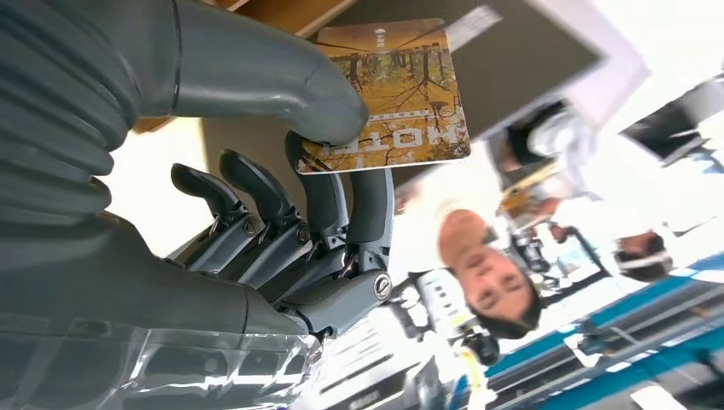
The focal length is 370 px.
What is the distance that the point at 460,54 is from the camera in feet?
0.979

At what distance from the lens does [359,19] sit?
1.220 ft
